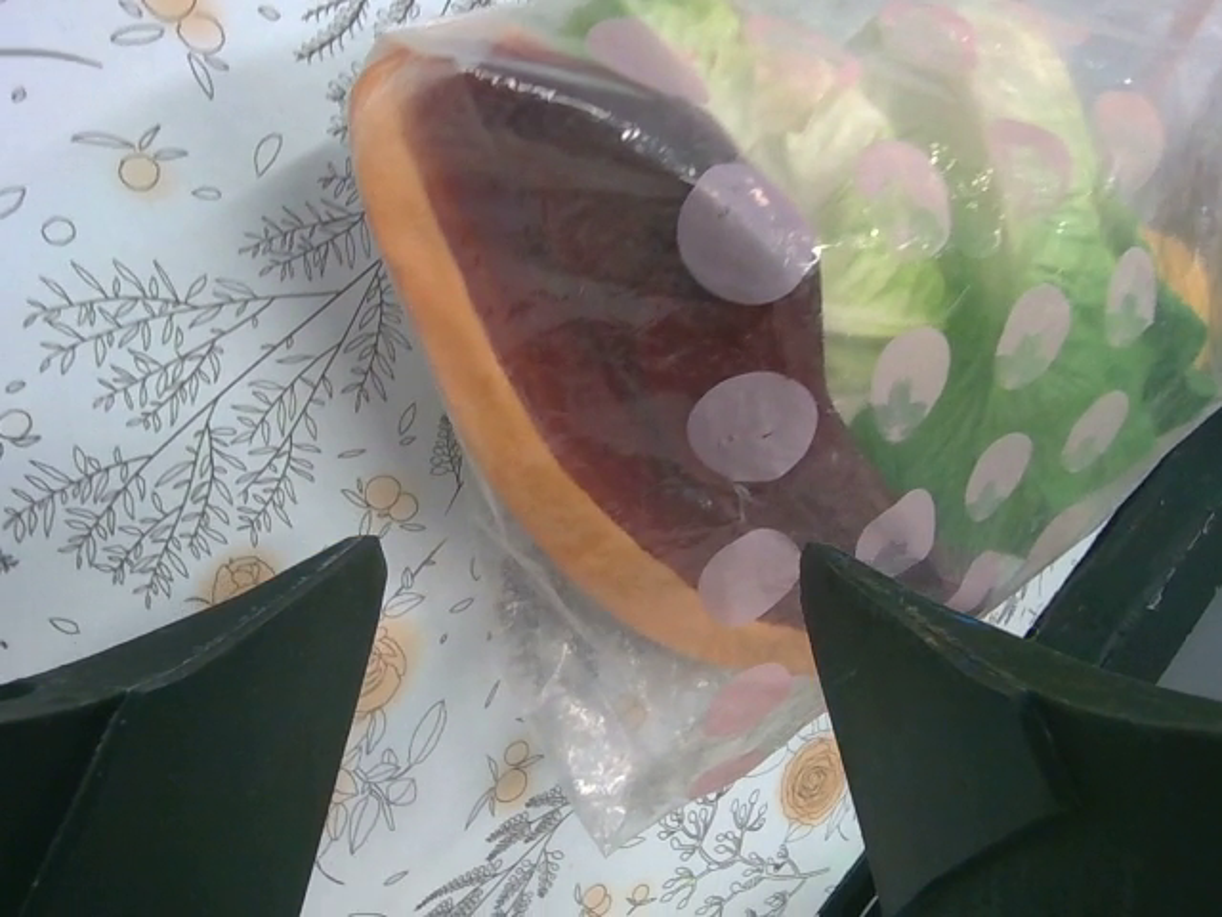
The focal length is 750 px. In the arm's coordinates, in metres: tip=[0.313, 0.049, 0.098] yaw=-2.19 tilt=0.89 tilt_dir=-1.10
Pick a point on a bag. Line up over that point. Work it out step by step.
Bag: at (766, 277)
Spot straight below the gripper: (533, 532)
Offset right in the picture ≈ 0.023 m
Offset up in the picture ≈ 0.053 m
Picture right, in the arm's axes = (cos(yaw), sin(yaw)) = (cos(-2.19), sin(-2.19)) = (-0.580, -0.814)
Picture up, in the arm's axes = (-sin(yaw), cos(yaw)) = (0.814, -0.580)
Move = offset right × picture right + offset up × picture up = 0.023 × (-0.580, -0.814) + 0.053 × (0.814, -0.580) = (0.030, -0.049) m
New position = tip + move = (0.313, 0.049) + (0.030, -0.049) = (0.343, 0.000) m
Length of the move = √(0.030² + (-0.049)²) = 0.057 m
Lined up already (within 0.02 m)? 0.057 ≥ 0.02, so no
